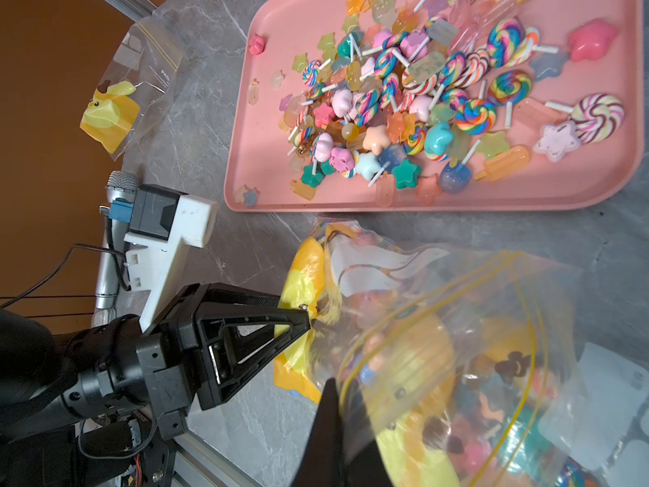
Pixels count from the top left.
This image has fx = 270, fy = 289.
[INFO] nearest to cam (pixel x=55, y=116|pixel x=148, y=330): pixel x=148, y=330
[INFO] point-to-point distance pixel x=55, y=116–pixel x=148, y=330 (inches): 24.9
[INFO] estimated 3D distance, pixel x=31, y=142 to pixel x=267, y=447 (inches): 26.3
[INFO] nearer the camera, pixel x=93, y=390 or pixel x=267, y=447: pixel x=93, y=390
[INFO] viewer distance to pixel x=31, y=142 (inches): 21.5
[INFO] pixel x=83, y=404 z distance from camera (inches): 7.5
